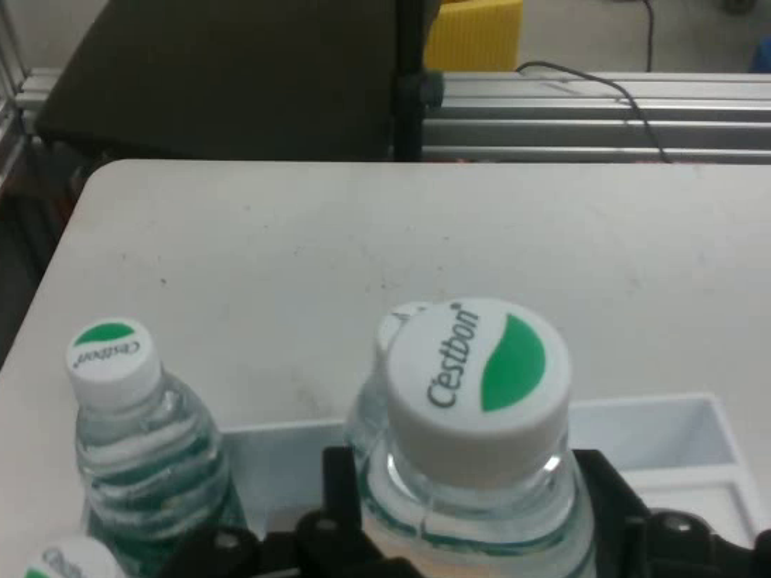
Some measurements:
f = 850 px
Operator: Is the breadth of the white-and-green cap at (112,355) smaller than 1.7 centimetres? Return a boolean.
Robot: false
